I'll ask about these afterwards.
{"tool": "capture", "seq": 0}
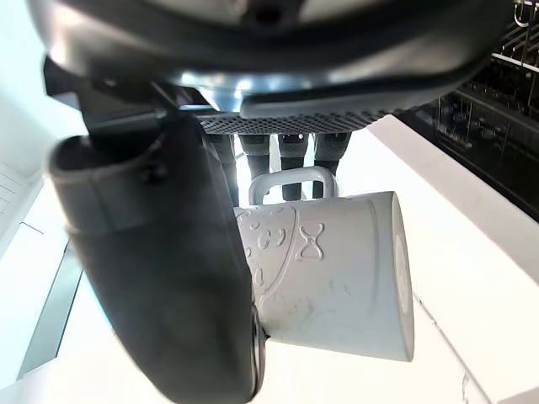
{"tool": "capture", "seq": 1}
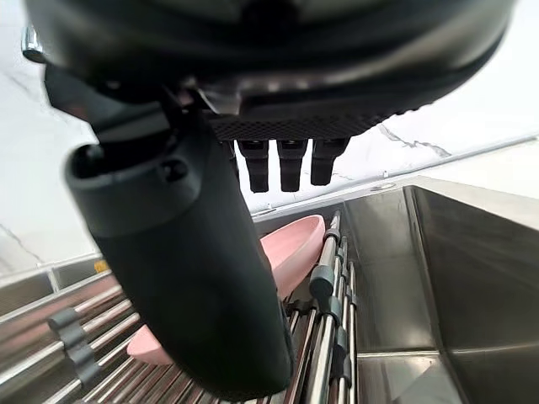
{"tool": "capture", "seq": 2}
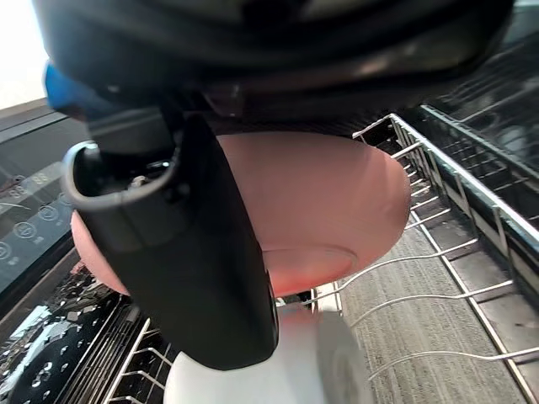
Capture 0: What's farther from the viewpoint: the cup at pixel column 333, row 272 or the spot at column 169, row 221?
the cup at pixel column 333, row 272
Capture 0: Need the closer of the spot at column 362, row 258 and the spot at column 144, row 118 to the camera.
the spot at column 144, row 118
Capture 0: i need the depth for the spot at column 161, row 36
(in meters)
approx. 0.04 metres
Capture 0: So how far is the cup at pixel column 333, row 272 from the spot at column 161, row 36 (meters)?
approx. 0.08 metres
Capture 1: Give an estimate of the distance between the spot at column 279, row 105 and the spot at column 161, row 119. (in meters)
approx. 0.03 metres
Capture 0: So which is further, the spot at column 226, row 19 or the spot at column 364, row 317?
the spot at column 364, row 317
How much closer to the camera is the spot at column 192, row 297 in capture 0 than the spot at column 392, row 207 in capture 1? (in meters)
0.22 metres
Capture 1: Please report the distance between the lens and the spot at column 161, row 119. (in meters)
approx. 0.05 metres
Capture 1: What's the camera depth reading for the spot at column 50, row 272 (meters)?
approx. 0.52 metres
